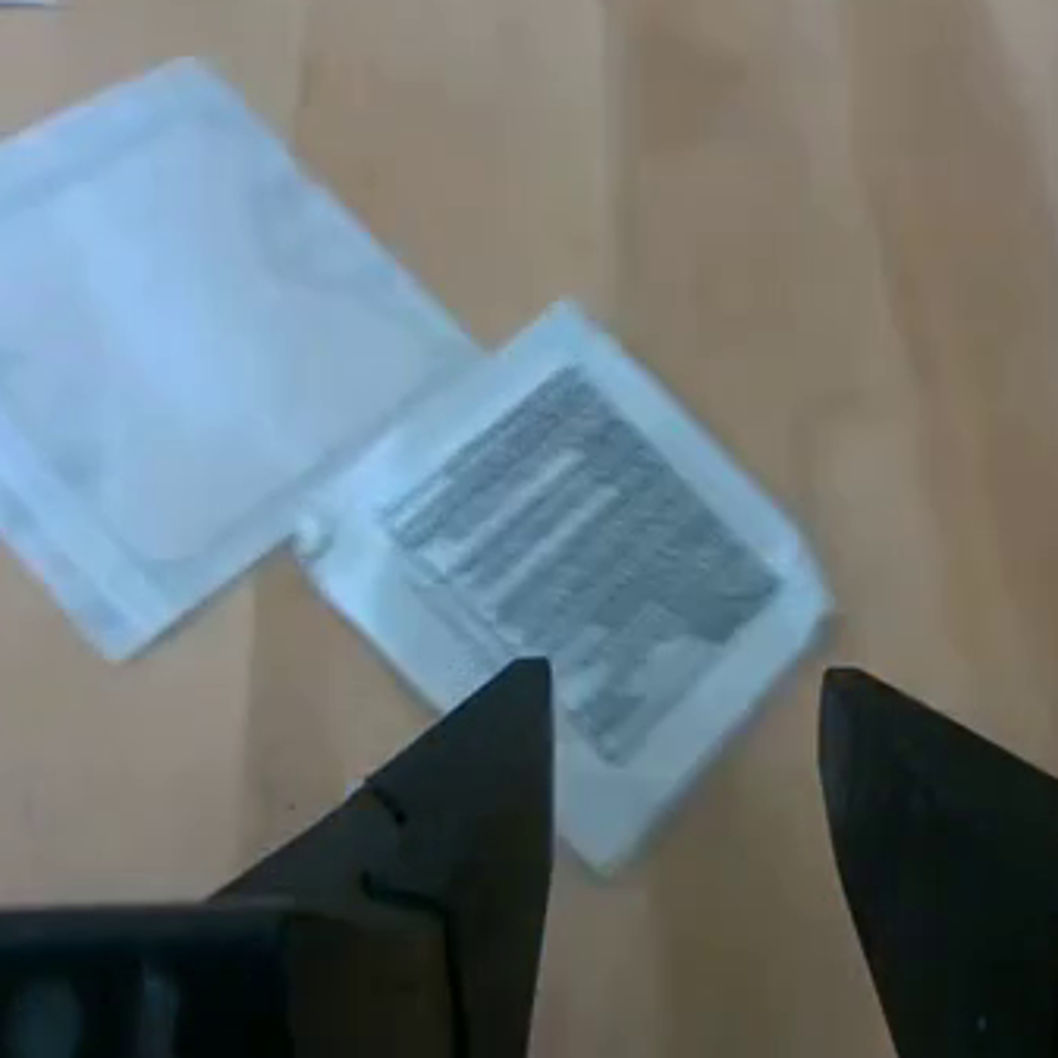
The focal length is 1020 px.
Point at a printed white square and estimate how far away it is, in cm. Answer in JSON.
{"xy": [582, 569], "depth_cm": 12.8}
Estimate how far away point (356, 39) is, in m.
0.150
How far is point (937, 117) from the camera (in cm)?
17.3
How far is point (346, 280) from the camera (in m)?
0.135
